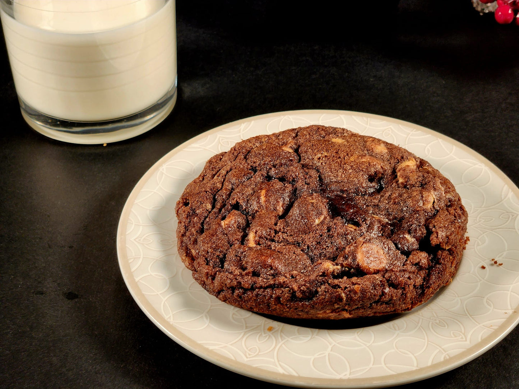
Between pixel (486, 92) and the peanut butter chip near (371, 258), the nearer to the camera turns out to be the peanut butter chip near (371, 258).
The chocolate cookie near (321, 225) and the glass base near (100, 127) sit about 5 inches from each other.
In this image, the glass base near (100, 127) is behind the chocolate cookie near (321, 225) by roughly 4 inches.
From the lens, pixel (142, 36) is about 15 inches away.
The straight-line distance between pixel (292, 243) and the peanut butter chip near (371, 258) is 1 inch.
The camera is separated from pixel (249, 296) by 12 inches.
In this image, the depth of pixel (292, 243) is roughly 12 inches.
